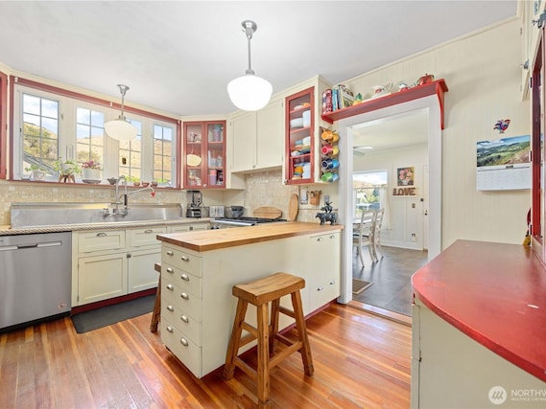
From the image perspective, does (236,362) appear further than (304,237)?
No

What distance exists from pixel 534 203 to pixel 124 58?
127 inches

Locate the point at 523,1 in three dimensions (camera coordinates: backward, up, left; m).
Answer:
(-1.43, 1.19, -1.46)

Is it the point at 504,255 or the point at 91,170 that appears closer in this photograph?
the point at 504,255

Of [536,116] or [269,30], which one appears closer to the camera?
[536,116]

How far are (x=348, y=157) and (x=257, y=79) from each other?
1.40m

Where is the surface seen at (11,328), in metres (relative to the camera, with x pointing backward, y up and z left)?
(-1.92, -1.00, 2.11)

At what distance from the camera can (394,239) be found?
5766 mm

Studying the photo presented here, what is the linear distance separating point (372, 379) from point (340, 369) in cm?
19

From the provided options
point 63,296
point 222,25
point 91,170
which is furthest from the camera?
point 91,170

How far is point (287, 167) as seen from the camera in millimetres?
2782

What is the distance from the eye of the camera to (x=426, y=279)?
31.6 inches

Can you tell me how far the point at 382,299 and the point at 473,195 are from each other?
55.1 inches

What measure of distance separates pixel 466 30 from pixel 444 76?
1.03 ft

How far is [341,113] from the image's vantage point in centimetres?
246

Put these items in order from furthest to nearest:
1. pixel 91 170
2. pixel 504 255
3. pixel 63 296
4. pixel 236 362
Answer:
pixel 91 170 → pixel 63 296 → pixel 236 362 → pixel 504 255

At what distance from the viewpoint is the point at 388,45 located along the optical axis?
204cm

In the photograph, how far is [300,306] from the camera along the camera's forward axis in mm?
1555

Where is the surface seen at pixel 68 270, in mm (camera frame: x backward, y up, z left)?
(-2199, -611, 1889)

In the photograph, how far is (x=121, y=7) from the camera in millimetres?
1604

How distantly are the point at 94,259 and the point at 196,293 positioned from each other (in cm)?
161

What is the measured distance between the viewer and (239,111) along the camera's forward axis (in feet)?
11.1

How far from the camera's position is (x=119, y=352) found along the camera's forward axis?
169 cm
